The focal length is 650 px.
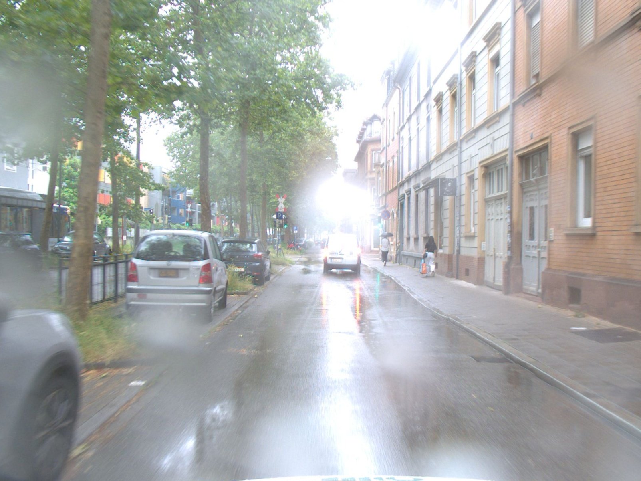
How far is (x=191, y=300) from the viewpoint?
36.9 ft

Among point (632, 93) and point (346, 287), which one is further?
point (346, 287)

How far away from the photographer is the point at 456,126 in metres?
24.6

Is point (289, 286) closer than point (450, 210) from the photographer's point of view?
Yes

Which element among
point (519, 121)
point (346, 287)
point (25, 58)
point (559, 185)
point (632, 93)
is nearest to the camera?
point (25, 58)

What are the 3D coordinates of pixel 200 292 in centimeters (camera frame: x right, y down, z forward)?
(-209, 87, 1130)

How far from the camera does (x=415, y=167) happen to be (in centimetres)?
3472

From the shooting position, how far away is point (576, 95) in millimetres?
12714

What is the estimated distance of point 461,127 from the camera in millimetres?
22909

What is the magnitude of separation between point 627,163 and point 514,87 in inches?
258

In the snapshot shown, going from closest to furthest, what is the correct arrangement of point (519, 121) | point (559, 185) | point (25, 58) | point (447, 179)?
point (25, 58) < point (559, 185) < point (519, 121) < point (447, 179)

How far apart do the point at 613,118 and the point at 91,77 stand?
8.51 meters

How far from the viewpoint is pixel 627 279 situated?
10430mm

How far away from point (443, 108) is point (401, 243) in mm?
12713

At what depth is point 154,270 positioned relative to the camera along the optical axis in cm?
1117

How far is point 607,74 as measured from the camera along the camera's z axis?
11304 mm

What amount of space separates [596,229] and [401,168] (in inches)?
1141

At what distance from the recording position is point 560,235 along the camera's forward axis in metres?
13.5

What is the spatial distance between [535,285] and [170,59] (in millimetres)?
10787

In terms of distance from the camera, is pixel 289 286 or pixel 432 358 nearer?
pixel 432 358

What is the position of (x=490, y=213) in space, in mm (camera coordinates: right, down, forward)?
(5320, -810, 20088)

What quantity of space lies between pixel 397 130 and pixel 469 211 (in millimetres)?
21316

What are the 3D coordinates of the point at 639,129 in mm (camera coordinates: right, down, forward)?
(5081, -1678, 10142)
